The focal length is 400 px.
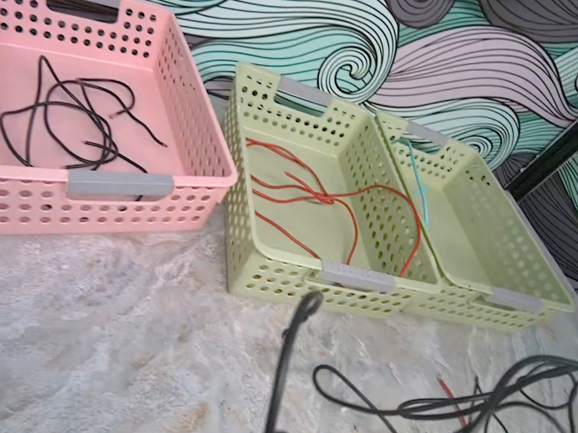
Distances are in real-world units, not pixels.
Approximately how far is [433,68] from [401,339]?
44.2cm

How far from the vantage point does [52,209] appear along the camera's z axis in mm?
317

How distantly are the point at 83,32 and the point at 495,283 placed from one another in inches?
25.24

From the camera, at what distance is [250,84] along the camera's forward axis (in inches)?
21.11

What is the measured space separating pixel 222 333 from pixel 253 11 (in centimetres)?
42.6

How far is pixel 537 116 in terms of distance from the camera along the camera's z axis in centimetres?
80.8

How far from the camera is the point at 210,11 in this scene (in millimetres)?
561

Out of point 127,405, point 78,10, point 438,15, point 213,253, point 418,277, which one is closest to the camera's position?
point 127,405

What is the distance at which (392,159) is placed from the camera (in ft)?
1.775

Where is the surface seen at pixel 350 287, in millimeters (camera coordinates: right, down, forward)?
(59, 65, 401)

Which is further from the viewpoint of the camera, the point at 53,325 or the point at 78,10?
the point at 78,10

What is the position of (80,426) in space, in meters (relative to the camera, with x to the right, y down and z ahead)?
(-0.144, 0.135, 0.268)

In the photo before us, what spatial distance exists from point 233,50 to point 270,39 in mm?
57

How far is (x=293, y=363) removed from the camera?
1.241ft

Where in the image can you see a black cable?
(281, 375)

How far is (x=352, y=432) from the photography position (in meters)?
0.363

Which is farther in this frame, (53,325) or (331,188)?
(331,188)

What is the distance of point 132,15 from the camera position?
1.636 feet
